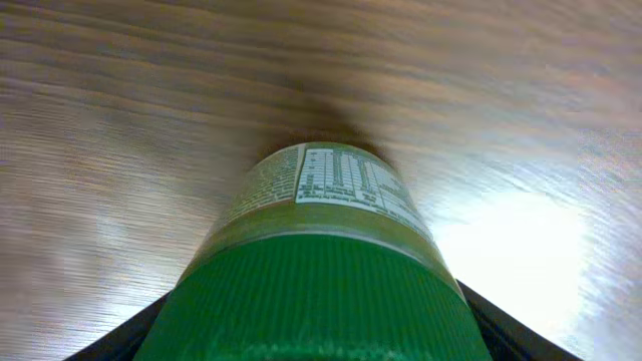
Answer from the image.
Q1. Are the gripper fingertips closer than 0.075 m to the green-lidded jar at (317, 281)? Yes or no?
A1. Yes

